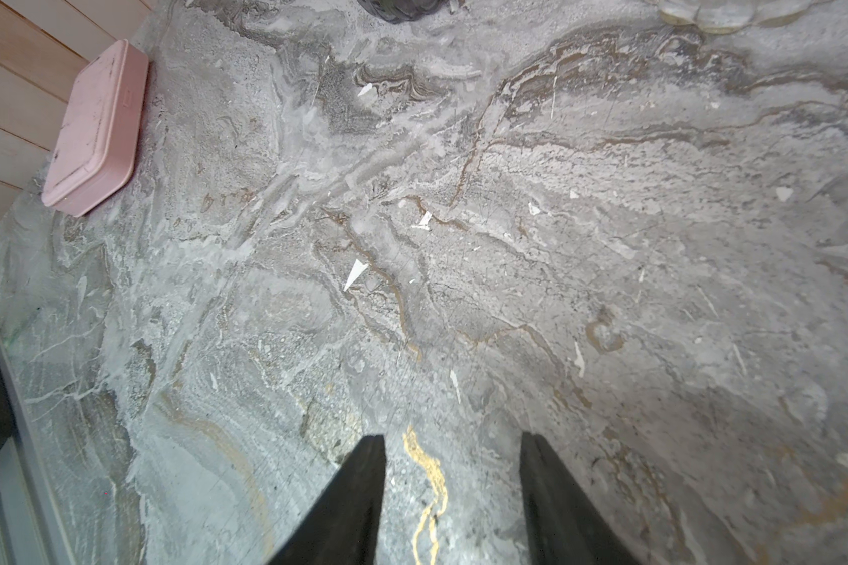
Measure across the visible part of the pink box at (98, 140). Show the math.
Actual size ≈ 20.2 cm
Endpoints: (76, 216), (128, 42)
Size in the image = sqrt((128 - 76)^2 + (216 - 42)^2) = 182 px
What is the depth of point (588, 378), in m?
0.136
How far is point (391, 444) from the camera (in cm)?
15.7
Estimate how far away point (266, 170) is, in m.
0.259
